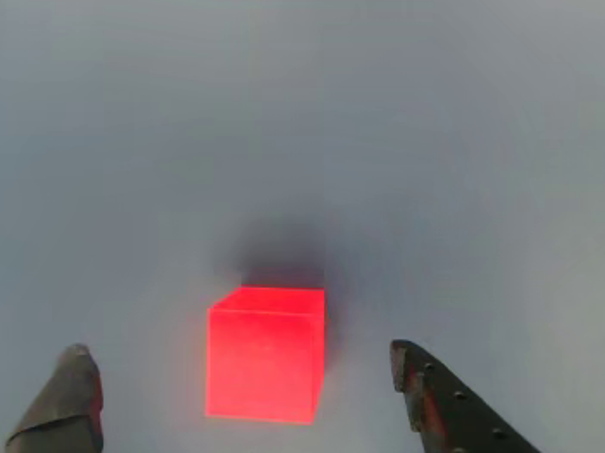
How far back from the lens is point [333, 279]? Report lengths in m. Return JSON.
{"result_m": 0.17}

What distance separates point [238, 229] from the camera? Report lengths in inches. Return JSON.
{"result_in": 7}

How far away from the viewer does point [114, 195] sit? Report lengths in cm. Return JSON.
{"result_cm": 17}

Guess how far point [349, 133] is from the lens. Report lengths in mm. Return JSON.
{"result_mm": 162}

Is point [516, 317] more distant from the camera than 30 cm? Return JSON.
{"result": false}

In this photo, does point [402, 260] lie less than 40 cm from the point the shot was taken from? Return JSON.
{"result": true}

